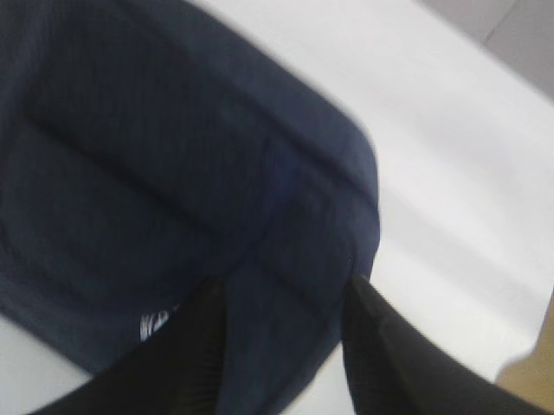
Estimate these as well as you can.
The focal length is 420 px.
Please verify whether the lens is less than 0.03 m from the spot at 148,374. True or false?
false

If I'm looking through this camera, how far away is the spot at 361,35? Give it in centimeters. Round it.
Approximately 61 cm.

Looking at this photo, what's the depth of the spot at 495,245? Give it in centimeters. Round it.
About 48 cm from the camera.

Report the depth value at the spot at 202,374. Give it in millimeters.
89 mm.

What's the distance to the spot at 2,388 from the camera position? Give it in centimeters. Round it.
Around 29 cm.

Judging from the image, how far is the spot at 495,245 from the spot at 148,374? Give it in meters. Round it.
About 0.49 m apart.

